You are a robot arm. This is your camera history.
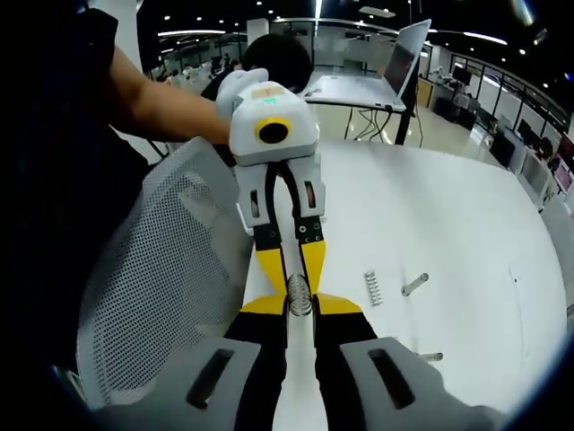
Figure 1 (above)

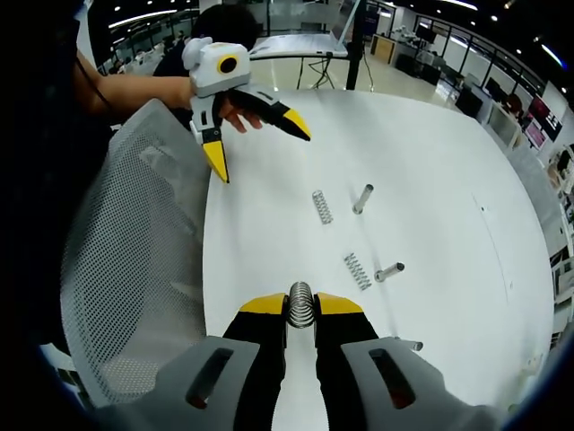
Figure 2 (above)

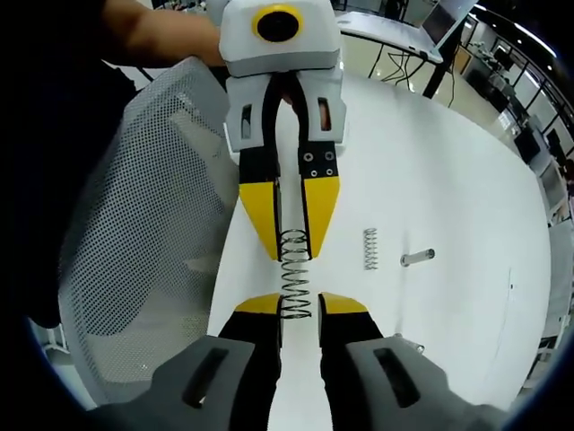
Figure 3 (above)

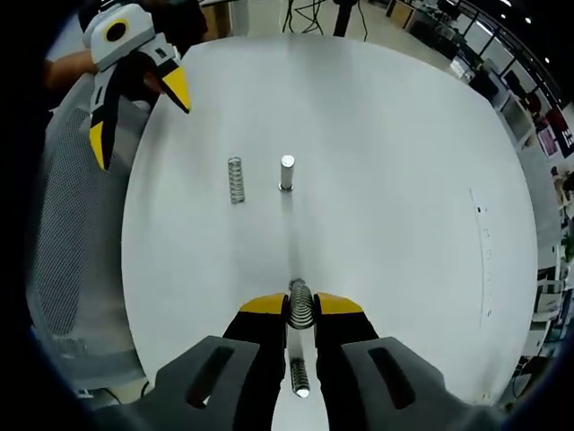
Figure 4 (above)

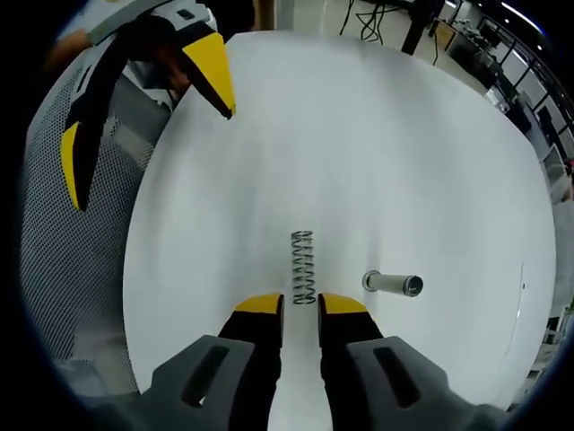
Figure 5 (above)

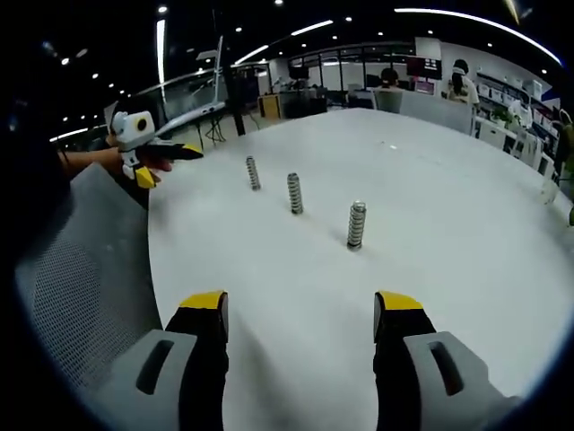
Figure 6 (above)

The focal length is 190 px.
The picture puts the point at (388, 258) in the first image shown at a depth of 27 centimetres.
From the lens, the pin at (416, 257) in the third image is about 18 centimetres away.
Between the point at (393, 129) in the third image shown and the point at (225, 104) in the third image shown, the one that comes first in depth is the point at (225, 104) in the third image shown.
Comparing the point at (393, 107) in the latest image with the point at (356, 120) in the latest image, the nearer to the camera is the point at (356, 120) in the latest image.
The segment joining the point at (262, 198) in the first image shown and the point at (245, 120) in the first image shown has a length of 7 centimetres.
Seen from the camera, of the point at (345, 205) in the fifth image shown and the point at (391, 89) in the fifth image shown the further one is the point at (391, 89) in the fifth image shown.
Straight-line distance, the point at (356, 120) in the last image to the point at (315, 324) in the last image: 86 centimetres.
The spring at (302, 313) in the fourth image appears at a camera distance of 10 centimetres.
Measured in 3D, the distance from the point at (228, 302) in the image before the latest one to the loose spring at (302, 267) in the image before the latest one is 6 centimetres.
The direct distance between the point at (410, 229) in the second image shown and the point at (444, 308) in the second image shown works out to 15 centimetres.
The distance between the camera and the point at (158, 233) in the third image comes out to 18 centimetres.
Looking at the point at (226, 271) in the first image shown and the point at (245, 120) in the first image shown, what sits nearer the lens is the point at (245, 120) in the first image shown.
